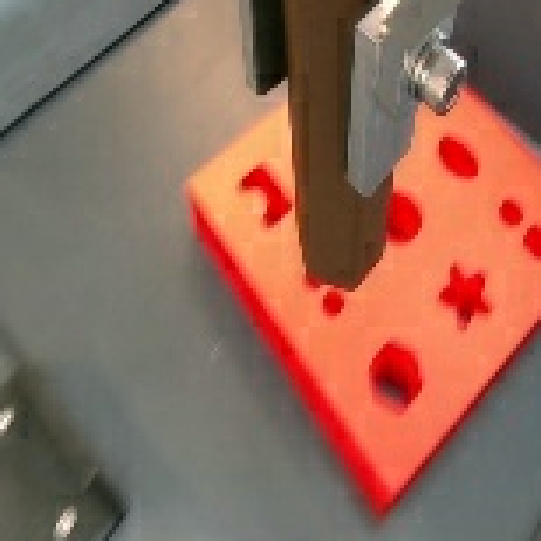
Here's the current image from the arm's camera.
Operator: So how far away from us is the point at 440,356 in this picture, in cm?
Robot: I'd estimate 36.8 cm.
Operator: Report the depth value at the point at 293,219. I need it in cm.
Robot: About 41.1 cm.
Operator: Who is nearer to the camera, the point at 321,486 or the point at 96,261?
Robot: I'd say the point at 321,486.
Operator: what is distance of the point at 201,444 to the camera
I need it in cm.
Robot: I'd estimate 40.3 cm.
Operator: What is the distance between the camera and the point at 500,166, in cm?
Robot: Roughly 42.5 cm from the viewpoint.
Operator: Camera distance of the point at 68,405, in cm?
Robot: 41.7 cm or so.
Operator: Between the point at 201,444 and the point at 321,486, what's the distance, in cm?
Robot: Close to 8.8 cm.
